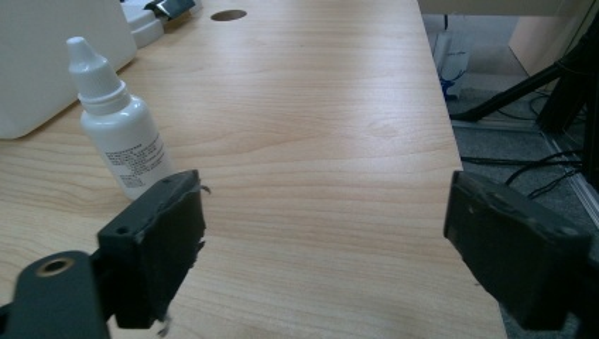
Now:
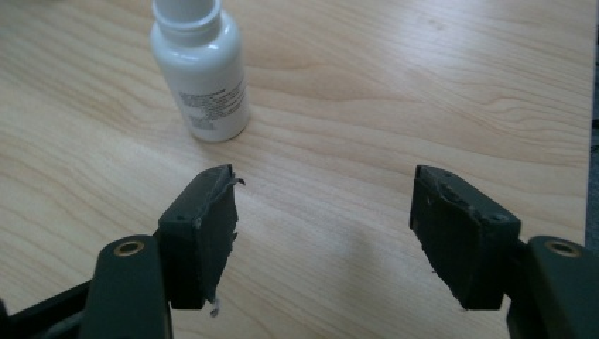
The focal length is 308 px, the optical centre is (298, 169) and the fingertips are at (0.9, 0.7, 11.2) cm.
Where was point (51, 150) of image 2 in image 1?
[4, 239]
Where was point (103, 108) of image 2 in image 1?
[55, 199]
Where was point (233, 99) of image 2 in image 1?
[152, 154]
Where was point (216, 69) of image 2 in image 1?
[129, 127]
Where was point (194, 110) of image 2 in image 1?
[121, 168]
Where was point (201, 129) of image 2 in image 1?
[133, 187]
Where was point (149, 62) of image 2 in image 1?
[96, 162]
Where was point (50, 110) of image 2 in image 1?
[7, 212]
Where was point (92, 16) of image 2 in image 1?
[53, 144]
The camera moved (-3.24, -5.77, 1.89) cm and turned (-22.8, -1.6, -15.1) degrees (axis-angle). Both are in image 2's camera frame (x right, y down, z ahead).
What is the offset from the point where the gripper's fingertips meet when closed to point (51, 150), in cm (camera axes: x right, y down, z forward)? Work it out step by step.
In image 1: (4, 239)
Lens distortion: small
Without the rotation = (4, 239) rotated by (22.8, 1.6, 15.1) degrees = (17, 36)
Disparity in y = 36 − 150 = -114 px
Pixels from centre = 36 − 169 = -133 px
Depth = (focal length × move down − pixels from centre × move ahead) ÷ disparity = (308 × (-5.77) − (-133) × 1.89) ÷ (-114) = (-1777.16 − (-251.37)) ÷ (-114) = -1525.79 ÷ (-114) = 13.4 cm
Right of the camera ≈ -10.9 cm
Down from the camera ≈ -0.8 cm
Offset = (right, down, depth) − fingertips = (-10.9, -0.8, 13.4) − (0.9, 0.7, 11.2) = (-11.8, -1.5, 2.2) cm
Is that point where the fingertips would close? no
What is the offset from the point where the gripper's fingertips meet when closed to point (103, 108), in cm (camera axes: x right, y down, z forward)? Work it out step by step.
In image 1: (55, 199)
Lens distortion: small
Without the rotation = (55, 199) rotated by (22.8, 1.6, 15.1) degrees = (66, 6)
Disparity in y = 6 − 108 = -102 px
Pixels from centre = 6 − 169 = -163 px
Depth = (focal length × move down − pixels from centre × move ahead) ÷ disparity = (308 × (-5.77) − (-163) × 1.89) ÷ (-102) = (-1777.16 − (-308.07)) ÷ (-102) = -1469.09 ÷ (-102) = 14.4 cm
Right of the camera = (x − centre x) × depth ÷ focal length = (103 − 298) × 14.4 ÷ 308 = -9.1 cm
Down from the camera = (y − centre y) × depth ÷ focal length = (108 − 169) × 14.4 ÷ 308 = -2.9 cm
Offset = (right, down, depth) − fingertips = (-9.1, -2.9, 14.4) − (0.9, 0.7, 11.2) = (-10.0, -3.6, 3.2) cm
Is that point where the fingertips would close? no
